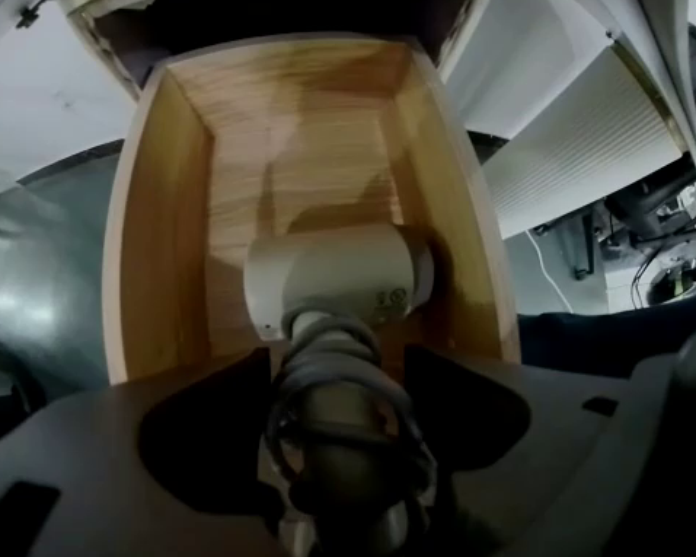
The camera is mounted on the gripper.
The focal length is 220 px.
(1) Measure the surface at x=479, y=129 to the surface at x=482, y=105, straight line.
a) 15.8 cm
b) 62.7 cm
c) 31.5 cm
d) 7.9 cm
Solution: a
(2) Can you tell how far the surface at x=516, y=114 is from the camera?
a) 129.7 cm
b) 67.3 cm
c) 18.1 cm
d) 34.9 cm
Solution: b
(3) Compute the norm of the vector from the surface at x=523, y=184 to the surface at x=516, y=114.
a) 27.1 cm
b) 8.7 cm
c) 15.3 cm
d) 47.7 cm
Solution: d
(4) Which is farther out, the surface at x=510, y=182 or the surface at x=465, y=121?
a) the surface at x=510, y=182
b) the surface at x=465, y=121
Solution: b
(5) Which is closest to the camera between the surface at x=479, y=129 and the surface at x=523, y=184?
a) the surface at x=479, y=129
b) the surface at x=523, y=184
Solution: b
